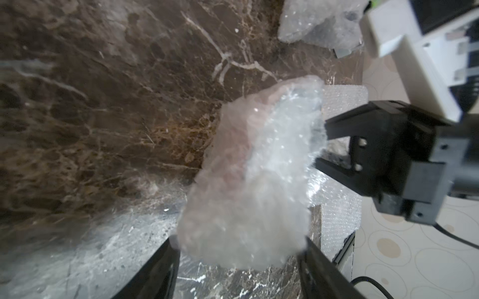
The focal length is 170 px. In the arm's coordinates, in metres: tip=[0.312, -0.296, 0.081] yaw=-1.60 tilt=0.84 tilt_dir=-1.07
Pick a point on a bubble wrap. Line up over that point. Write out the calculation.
Bubble wrap: at (333, 228)
Going straight down, the gripper lands at: (182, 208)
Gap right in the picture ≈ 0.383 m
Gap up in the picture ≈ -0.161 m
Picture right, in the arm's axes = (cos(yaw), sin(yaw)) = (cos(-1.60), sin(-1.60)) = (-0.029, -1.000)
Picture up, in the arm's axes = (-sin(yaw), cos(yaw)) = (1.000, -0.029)
Move = gap right × picture right + gap up × picture up = 0.383 × (-0.029, -1.000) + (-0.161) × (1.000, -0.029) = (-0.172, -0.378) m
New position = tip + move = (0.312, -0.296) + (-0.172, -0.378) = (0.140, -0.674) m
Length of the move = √((-0.172)² + (-0.378)²) = 0.415 m
Lined up to begin with (within 0.02 m)? 0.415 ≥ 0.02, so no
